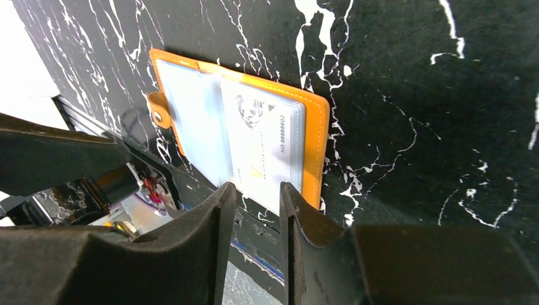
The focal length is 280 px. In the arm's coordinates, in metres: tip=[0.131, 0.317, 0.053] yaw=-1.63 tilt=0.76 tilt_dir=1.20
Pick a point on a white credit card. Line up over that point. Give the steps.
White credit card: at (264, 125)
Spot straight below the gripper: (289, 162)
Gap right in the picture ≈ -0.019 m
Gap up in the picture ≈ 0.018 m
Picture right, in the arm's axes = (cos(yaw), sin(yaw)) = (cos(-1.63), sin(-1.63)) = (-0.059, -0.998)
Picture up, in the arm's axes = (-sin(yaw), cos(yaw)) = (0.998, -0.059)
Move = gap right × picture right + gap up × picture up = -0.019 × (-0.059, -0.998) + 0.018 × (0.998, -0.059) = (0.019, 0.018) m
Goal = tip + move = (0.131, 0.317) + (0.019, 0.018) = (0.150, 0.335) m
Distance to move = √(0.019² + 0.018²) = 0.026 m
Lined up already (within 0.02 m)? 0.026 ≥ 0.02, so no
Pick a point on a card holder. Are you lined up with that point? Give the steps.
Card holder: at (223, 107)
Spot straight below the gripper: (289, 162)
Gap right in the picture ≈ -0.055 m
Gap up in the picture ≈ 0.018 m
Picture right, in the arm's axes = (cos(yaw), sin(yaw)) = (cos(-1.63), sin(-1.63)) = (-0.059, -0.998)
Picture up, in the arm's axes = (-sin(yaw), cos(yaw)) = (0.998, -0.059)
Move = gap right × picture right + gap up × picture up = -0.055 × (-0.059, -0.998) + 0.018 × (0.998, -0.059) = (0.021, 0.054) m
Goal = tip + move = (0.131, 0.317) + (0.021, 0.054) = (0.152, 0.371) m
Distance to move = √(0.021² + 0.054²) = 0.058 m
Lined up (within 0.02 m)? 0.058 ≥ 0.02, so no
